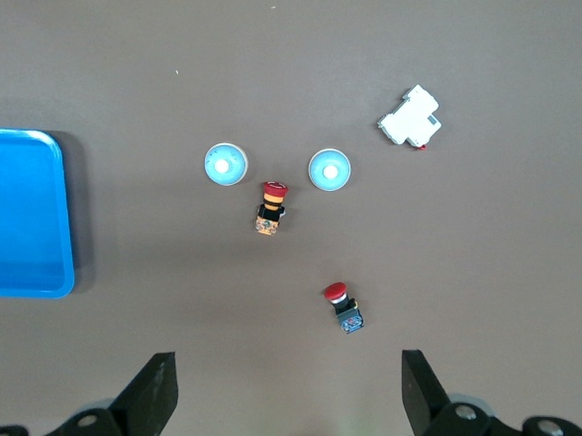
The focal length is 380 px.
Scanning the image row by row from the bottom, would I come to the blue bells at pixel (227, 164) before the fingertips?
No
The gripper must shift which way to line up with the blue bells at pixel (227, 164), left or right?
Left
